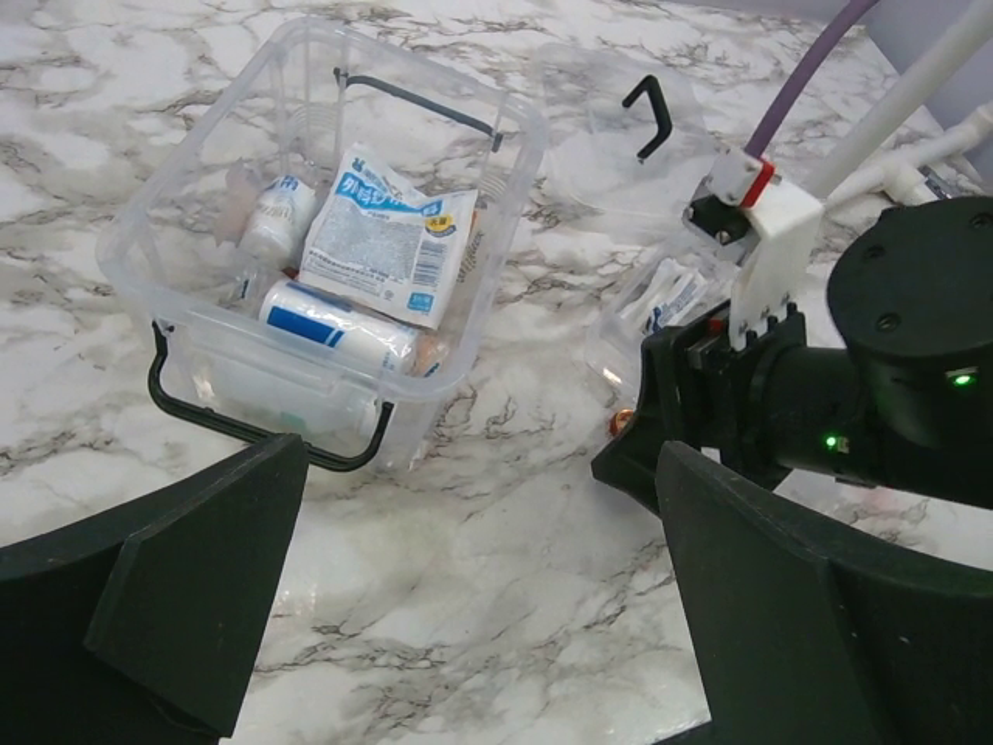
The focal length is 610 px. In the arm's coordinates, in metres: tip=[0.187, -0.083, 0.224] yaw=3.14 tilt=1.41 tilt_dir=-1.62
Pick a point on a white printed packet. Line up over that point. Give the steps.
White printed packet: pixel (384, 247)
Spot straight below the gripper: (387, 610)
Error right in the picture ≈ -0.026 m
Error up in the picture ≈ 0.200 m
Picture right, in the arm's axes = (cos(yaw), sin(yaw)) = (cos(3.14), sin(3.14)) = (-1.000, 0.002)
Picture up, in the arm's axes = (-sin(yaw), cos(yaw)) = (-0.002, -1.000)
Move = error right * picture right + error up * picture up = -0.026 * (-1.000, 0.002) + 0.200 * (-0.002, -1.000) = (0.026, -0.200) m
Goal = tip + move = (0.187, -0.083) + (0.026, -0.200) = (0.213, -0.283) m
Length of the move = sqrt(0.026^2 + (-0.200)^2) = 0.202 m
Already lined up (within 0.02 m)? 0.202 >= 0.02, so no
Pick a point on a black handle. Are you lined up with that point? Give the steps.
Black handle: pixel (174, 407)
Spot straight below the gripper: (387, 610)
Error right in the picture ≈ -0.111 m
Error up in the picture ≈ 0.071 m
Picture right, in the arm's axes = (cos(yaw), sin(yaw)) = (cos(3.14), sin(3.14)) = (-1.000, 0.002)
Picture up, in the arm's axes = (-sin(yaw), cos(yaw)) = (-0.002, -1.000)
Move = error right * picture right + error up * picture up = -0.111 * (-1.000, 0.002) + 0.071 * (-0.002, -1.000) = (0.111, -0.071) m
Goal = tip + move = (0.187, -0.083) + (0.111, -0.071) = (0.298, -0.154) m
Length of the move = sqrt(0.111^2 + (-0.071)^2) = 0.132 m
Lined up (within 0.02 m)? 0.132 >= 0.02, so no
